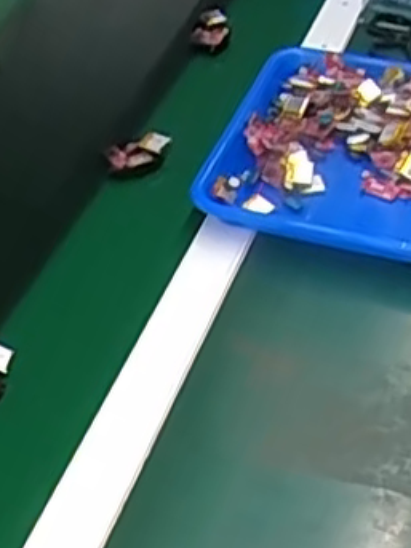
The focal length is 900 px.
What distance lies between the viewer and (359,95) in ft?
2.525

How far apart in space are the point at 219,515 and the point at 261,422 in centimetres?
7.0

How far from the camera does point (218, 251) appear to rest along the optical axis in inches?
27.21

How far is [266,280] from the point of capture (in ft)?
2.103

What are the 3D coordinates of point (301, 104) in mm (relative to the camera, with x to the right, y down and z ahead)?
(81, -140, 768)

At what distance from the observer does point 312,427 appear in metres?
0.537

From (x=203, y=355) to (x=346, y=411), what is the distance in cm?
9.8

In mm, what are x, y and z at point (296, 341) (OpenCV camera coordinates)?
(61, 45, 600)

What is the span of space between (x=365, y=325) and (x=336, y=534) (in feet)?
0.585

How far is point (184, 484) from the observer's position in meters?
0.503

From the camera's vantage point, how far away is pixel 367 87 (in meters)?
0.776

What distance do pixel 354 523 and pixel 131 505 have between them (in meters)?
0.124

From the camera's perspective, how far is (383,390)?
22.11 inches

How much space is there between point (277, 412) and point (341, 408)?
4.1 cm

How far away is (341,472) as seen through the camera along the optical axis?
1.686ft

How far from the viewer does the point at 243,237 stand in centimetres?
68.5

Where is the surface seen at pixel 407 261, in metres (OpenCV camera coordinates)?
(0.144, -0.009, 0.639)
